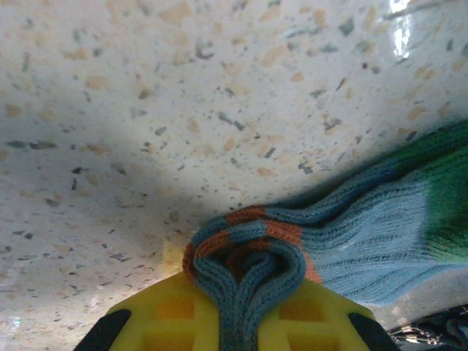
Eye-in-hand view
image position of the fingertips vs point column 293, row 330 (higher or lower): higher
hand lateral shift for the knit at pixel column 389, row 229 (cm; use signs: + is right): 4
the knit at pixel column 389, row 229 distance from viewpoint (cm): 8
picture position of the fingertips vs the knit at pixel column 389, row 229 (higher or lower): lower
